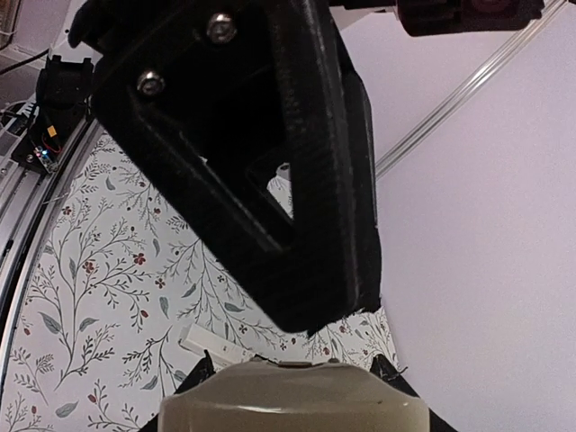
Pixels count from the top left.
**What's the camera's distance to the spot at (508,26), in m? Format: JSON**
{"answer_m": 0.074}

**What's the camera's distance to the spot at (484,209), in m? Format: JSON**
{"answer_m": 0.587}

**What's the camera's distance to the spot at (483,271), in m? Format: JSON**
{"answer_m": 0.547}

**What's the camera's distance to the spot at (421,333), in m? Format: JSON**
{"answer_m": 0.611}

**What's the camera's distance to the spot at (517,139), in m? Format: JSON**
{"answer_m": 0.556}

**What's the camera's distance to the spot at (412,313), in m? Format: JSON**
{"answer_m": 0.651}

